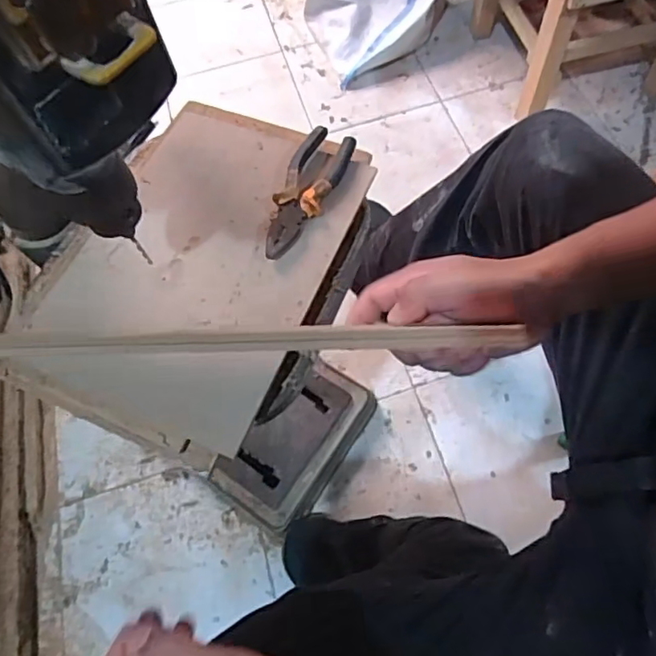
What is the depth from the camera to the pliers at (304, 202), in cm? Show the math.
Edge pixels: (342, 139), (274, 261)
Real size across the view ≈ 12.4 cm
Size in pixels = sqrt((342 - 274)^2 + (261 - 139)^2) = 140 px
Focal length ≈ 560 px
Distance from the camera = focal length * real size / size in pixels = 560 * 12.4 / 140 = 49.6 cm
